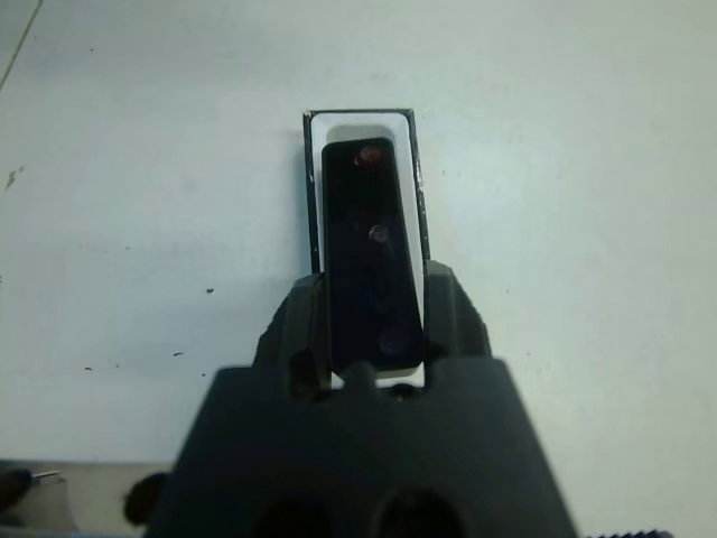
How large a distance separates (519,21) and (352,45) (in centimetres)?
10.4

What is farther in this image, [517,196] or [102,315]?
[517,196]

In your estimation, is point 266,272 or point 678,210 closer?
point 266,272

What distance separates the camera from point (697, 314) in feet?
0.575

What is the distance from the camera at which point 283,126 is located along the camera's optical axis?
6.50 inches

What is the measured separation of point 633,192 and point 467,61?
0.118 meters

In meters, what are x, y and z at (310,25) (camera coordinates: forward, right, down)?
(0.177, -0.032, -0.141)

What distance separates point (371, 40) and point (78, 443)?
235 millimetres

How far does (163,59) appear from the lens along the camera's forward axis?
164 mm

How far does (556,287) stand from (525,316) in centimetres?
2.3

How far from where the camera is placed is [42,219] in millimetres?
144

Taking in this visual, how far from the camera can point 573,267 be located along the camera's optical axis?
17.1cm

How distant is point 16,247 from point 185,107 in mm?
98

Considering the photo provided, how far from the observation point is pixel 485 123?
0.180 m

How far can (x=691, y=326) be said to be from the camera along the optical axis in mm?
174

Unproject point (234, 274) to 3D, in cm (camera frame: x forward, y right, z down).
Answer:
(15.0, -6.1, -0.6)

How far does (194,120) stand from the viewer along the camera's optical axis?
16.0cm

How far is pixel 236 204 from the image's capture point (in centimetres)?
15.6

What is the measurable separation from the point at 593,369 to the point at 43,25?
33.1 cm

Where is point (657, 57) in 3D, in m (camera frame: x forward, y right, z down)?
(0.206, 0.185, -0.148)

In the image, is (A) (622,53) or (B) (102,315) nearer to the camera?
(B) (102,315)
